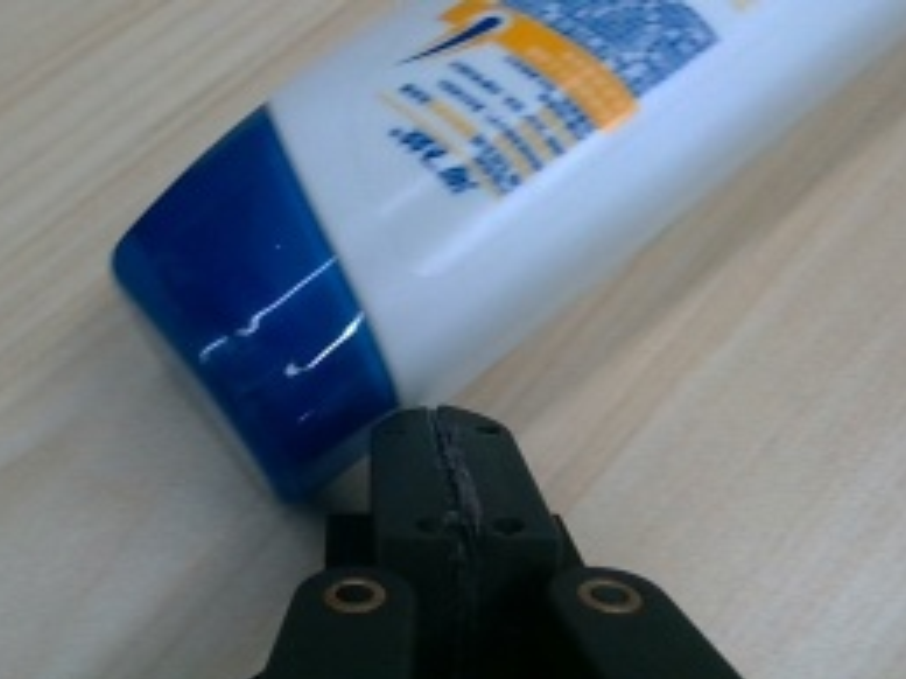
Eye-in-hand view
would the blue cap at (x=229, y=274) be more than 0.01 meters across yes
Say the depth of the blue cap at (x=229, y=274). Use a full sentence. The estimated depth of the blue cap at (x=229, y=274) from the camera is 100 millimeters.
